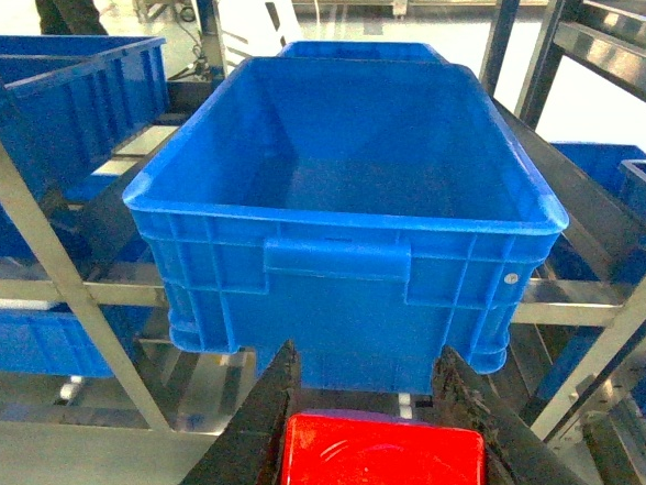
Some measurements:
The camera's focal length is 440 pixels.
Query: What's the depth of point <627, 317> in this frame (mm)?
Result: Looks like 486 mm.
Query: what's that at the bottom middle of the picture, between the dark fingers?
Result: a bright red block or box
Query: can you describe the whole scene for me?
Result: a big, empty blue plastic crate sits on a metal frame in the middle, with more blue crates around and below it. at the bottom edge, dark gripper fingers are around a bright red, boxy item. metal bars and rails run along the sides, and the background is pale.
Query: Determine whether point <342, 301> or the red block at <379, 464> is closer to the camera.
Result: The red block at <379, 464> is nearer the lens.
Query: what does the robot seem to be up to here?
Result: putting an item into a bin
